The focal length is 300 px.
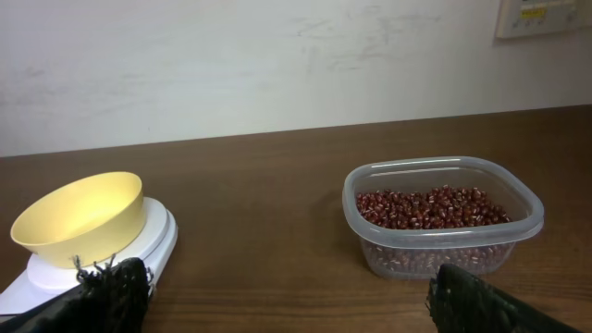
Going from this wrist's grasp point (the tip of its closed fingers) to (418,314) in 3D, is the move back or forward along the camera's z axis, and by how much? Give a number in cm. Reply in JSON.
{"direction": "forward", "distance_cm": 16.0}

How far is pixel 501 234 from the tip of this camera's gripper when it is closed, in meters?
0.209

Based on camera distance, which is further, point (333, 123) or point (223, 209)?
point (333, 123)

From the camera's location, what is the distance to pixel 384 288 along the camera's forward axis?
0.280 metres

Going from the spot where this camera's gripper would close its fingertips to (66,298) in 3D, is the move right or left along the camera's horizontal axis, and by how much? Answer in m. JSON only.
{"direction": "left", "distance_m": 0.050}

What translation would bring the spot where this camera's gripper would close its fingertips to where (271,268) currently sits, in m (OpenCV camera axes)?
(-0.023, 0.074, 0.222)

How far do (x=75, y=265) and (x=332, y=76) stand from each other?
1.585 ft

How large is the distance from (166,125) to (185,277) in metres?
0.408

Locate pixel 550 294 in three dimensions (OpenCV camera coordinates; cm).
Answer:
(22.1, 11.0, 25.5)

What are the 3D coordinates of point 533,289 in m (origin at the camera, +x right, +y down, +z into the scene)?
(0.210, 0.109, 0.260)

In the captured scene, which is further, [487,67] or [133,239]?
[487,67]

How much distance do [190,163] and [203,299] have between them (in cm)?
31.1

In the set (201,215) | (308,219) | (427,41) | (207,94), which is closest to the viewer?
(308,219)

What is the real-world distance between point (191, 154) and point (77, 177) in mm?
214

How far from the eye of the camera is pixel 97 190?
35.9 centimetres

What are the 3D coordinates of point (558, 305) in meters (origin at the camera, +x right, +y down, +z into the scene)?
(0.218, 0.115, 0.246)

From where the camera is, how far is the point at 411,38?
53.2 cm

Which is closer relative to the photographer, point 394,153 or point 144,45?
point 394,153

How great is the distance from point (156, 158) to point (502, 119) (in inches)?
26.19

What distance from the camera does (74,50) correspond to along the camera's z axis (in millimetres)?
567

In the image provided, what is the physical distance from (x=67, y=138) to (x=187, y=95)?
0.304 m

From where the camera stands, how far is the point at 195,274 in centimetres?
32.1

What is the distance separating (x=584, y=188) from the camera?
14.52 inches

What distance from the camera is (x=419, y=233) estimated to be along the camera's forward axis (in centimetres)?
23.4

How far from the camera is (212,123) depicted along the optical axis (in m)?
0.629

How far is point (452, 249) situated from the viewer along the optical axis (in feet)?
0.789

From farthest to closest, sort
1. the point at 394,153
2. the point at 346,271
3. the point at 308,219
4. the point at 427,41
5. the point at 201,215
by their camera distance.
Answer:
the point at 427,41, the point at 394,153, the point at 201,215, the point at 308,219, the point at 346,271
